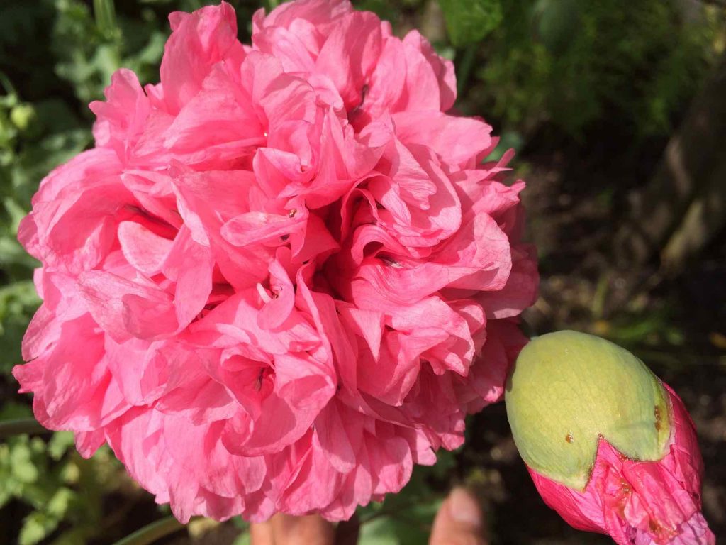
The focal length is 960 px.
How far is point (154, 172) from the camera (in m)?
0.165
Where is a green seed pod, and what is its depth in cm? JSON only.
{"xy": [583, 405], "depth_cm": 16.7}
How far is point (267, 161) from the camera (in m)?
0.164
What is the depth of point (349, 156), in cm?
16.1
